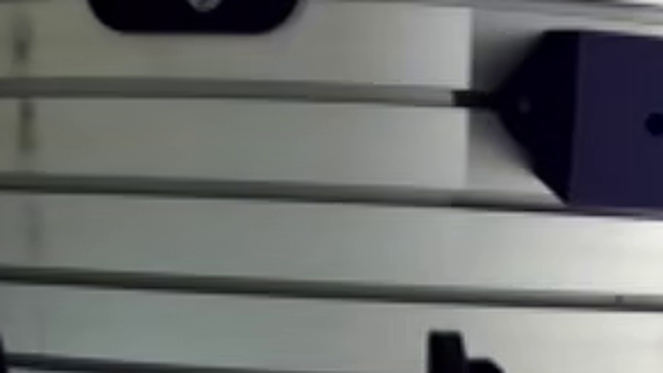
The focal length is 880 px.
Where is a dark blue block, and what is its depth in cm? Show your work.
Location: (614, 103)
Edge pixels: (606, 209), (620, 34)
Size in the image = √((620 − 606)² + (209 − 34)²) = 176 px
Physical size ≈ 7.4 cm
Distance = focal length × physical size ÷ size in the image = 880 × 7.4 ÷ 176 = 37.0 cm
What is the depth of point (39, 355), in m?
0.461
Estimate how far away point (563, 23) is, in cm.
41.3
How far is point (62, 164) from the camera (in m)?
0.429
